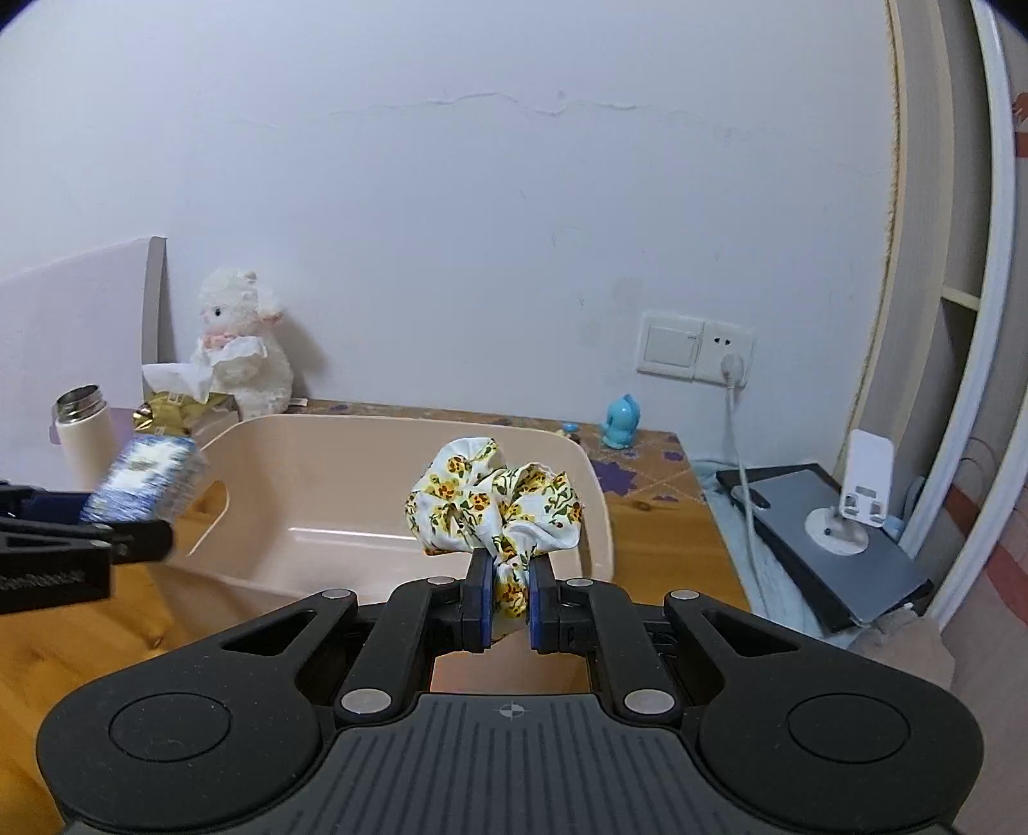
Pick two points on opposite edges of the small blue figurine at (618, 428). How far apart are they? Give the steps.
True size ≈ 7.7 cm
Edge pixels: (612, 448), (629, 394)
Size in pixels = √((629 - 612)² + (448 - 394)²) = 57 px
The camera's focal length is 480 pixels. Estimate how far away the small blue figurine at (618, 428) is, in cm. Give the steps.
Distance = focal length · true size / size in pixels = 480 · 7.7 / 57 = 64.8 cm
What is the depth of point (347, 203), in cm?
59.1
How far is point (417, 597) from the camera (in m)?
0.090
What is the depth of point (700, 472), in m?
0.698
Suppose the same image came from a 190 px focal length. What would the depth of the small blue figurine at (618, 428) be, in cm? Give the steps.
Distance = focal length · true size / size in pixels = 190 · 7.7 / 57 = 25.7 cm
